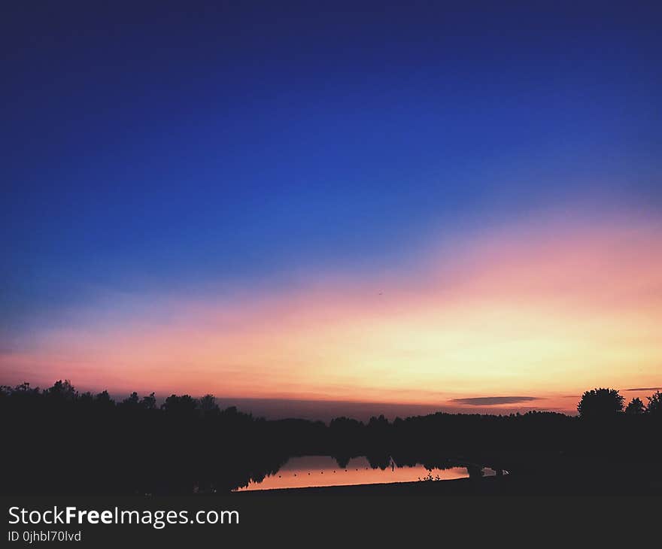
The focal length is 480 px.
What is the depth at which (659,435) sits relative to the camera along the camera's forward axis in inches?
2111

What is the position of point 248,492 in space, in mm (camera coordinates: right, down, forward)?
(-3043, 8045, 17766)

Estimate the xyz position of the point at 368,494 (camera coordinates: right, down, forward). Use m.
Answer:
(1.45, 8.39, 18.33)

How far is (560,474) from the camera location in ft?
81.6

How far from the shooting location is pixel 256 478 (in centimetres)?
7512
